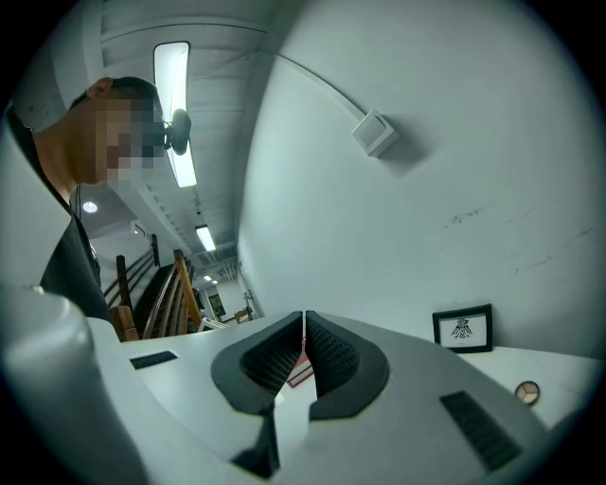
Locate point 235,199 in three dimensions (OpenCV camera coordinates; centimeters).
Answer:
(-103.8, -67.4, 204.0)

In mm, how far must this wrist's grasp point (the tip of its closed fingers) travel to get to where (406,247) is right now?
357

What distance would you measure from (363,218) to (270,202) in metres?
0.71

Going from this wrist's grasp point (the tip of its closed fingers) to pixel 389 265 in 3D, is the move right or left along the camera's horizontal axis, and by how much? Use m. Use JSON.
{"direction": "right", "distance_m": 0.263}

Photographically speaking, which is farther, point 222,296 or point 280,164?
point 222,296

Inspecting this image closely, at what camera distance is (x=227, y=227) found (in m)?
3.00

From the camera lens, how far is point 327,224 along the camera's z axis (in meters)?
0.56

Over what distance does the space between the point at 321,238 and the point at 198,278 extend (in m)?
4.56

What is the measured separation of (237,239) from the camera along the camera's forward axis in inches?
116.49

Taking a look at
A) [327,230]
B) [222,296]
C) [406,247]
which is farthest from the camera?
[222,296]

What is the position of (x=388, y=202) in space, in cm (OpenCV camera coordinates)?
(22.7, -10.7, 33.5)

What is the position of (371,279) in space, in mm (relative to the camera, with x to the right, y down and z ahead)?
(233, 125, 446)

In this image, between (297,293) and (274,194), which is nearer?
(274,194)

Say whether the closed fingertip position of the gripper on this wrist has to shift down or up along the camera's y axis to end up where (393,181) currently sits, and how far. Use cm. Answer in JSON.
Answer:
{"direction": "up", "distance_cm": 20.8}

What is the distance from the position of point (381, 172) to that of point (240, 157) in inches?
58.68

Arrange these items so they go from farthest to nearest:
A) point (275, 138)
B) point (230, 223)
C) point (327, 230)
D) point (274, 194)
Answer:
point (230, 223) → point (274, 194) → point (275, 138) → point (327, 230)

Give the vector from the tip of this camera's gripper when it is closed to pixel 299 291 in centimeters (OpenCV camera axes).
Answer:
(-1.2, 28.1, 84.9)

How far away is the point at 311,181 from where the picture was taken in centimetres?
56.3

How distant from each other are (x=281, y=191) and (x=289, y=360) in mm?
807

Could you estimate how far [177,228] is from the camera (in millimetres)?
2080

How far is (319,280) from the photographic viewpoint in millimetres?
715

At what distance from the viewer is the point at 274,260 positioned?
1.23 meters

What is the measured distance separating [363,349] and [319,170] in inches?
21.78

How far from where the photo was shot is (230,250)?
373.5 cm

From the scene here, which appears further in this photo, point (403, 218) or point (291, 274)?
point (291, 274)

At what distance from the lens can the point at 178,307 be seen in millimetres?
1536

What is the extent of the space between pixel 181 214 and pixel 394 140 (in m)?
2.67
